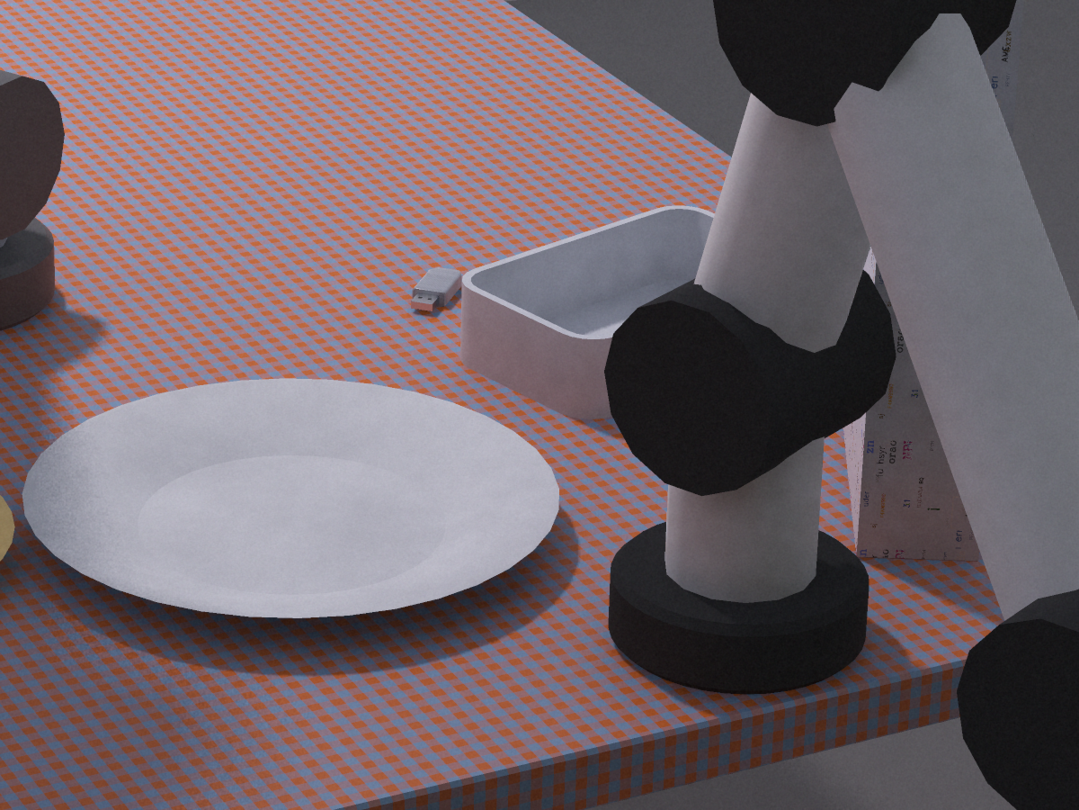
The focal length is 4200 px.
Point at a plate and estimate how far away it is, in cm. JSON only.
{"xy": [290, 498], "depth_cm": 201.1}
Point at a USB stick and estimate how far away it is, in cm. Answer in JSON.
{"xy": [435, 289], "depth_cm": 222.9}
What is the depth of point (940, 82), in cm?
169.4
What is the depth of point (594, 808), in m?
2.99
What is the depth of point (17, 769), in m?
1.78
